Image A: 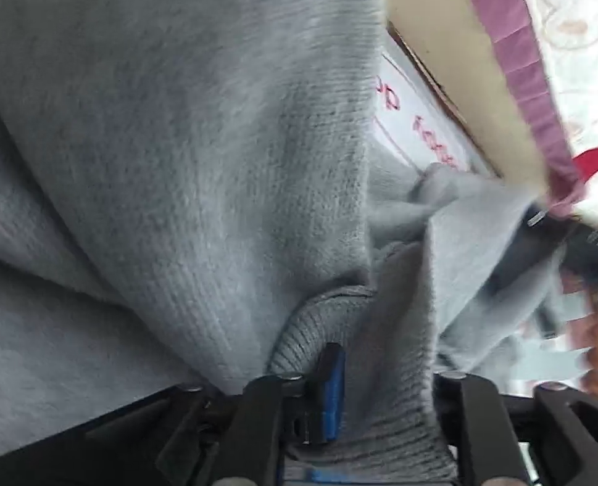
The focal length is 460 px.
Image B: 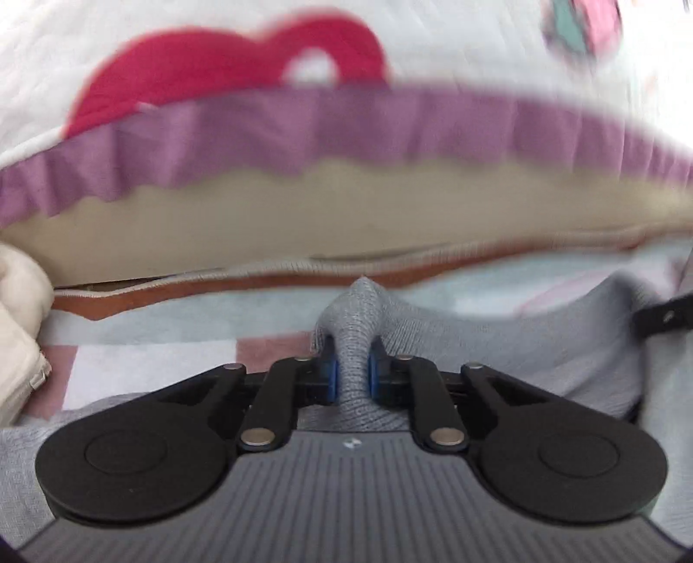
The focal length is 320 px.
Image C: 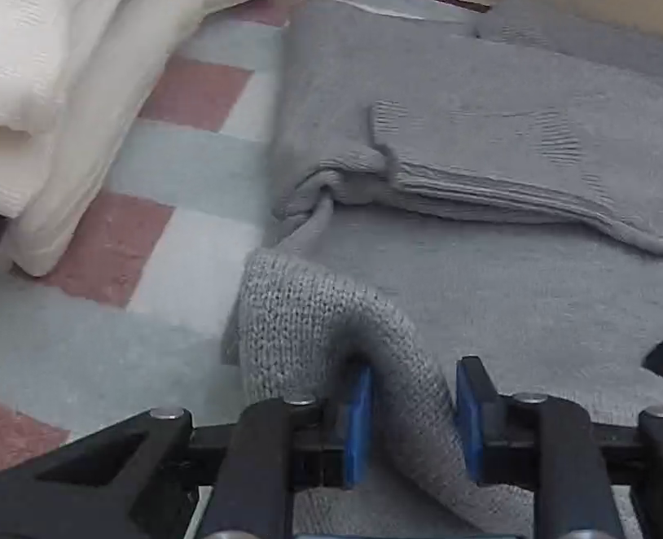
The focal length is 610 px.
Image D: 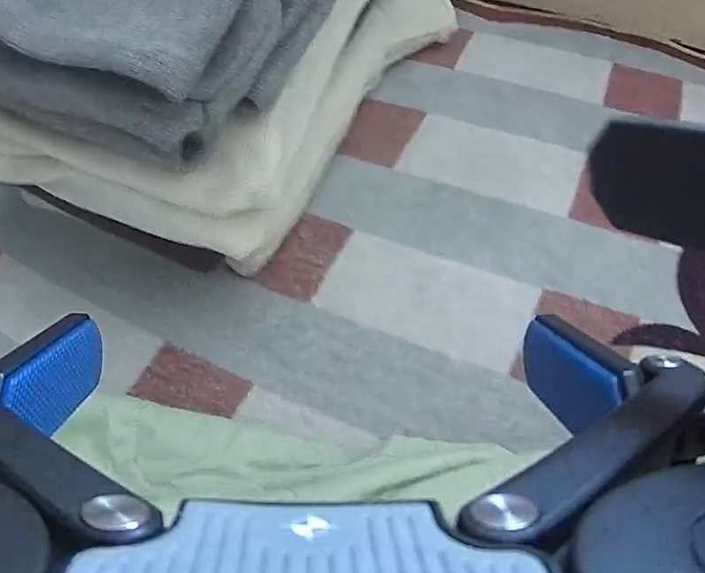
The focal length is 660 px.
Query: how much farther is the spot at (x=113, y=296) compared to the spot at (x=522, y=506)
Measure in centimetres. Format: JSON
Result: {"estimate_cm": 36.7}
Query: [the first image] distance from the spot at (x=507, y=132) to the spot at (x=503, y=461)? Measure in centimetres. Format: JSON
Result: {"estimate_cm": 68.7}
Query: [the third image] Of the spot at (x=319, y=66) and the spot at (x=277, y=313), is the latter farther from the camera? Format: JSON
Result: {"estimate": false}
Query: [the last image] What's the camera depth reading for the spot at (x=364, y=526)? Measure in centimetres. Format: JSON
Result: {"estimate_cm": 6.4}
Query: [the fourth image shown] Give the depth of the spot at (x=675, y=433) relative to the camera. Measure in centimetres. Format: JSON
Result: {"estimate_cm": 8.1}
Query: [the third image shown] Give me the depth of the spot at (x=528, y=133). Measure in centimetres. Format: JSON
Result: {"estimate_cm": 34.1}
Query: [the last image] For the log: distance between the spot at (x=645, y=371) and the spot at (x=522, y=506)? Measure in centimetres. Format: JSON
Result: {"estimate_cm": 4.0}
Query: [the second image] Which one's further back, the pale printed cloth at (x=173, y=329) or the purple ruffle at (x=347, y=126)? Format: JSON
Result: {"estimate": "pale printed cloth"}
